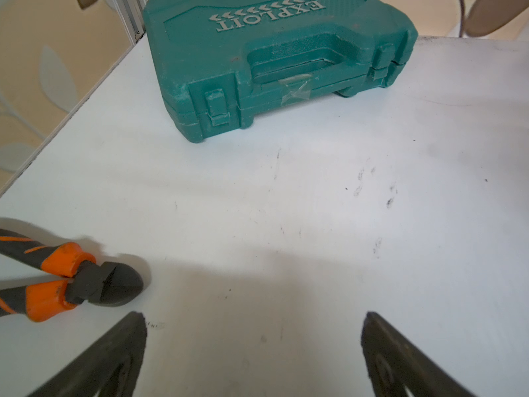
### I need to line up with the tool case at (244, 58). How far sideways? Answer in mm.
left by 7 mm

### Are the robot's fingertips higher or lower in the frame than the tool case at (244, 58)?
lower

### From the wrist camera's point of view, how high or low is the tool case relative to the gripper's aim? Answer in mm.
up by 102 mm

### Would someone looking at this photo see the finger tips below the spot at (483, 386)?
no

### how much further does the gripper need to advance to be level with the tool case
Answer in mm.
150 mm

